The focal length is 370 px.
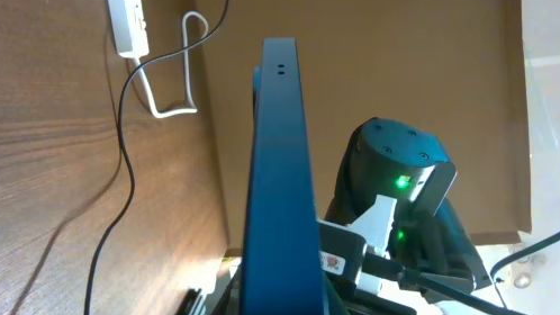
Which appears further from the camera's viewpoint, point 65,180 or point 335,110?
point 335,110

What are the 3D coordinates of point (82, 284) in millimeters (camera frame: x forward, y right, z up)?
(380, -203, -130)

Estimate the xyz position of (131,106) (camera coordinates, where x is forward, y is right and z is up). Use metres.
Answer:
(0.518, -0.212, 0.073)

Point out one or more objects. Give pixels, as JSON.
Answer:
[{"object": "phone", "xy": [280, 164]}]

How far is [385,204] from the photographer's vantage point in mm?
203

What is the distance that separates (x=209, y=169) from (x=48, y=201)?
21.34 inches

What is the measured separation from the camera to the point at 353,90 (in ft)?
2.92

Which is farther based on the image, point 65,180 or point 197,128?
point 197,128

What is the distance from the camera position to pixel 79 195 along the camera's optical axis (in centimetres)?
38.5

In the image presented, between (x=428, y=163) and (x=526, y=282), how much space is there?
2983 millimetres

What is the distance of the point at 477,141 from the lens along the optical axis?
89.1 cm

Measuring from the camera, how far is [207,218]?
0.83 metres

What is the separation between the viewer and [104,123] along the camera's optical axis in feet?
1.46

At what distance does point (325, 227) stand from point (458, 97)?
2.706 ft

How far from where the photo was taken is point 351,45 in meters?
0.87

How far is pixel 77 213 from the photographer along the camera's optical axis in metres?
0.38

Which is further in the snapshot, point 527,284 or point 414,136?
point 527,284

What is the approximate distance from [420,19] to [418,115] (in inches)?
8.95
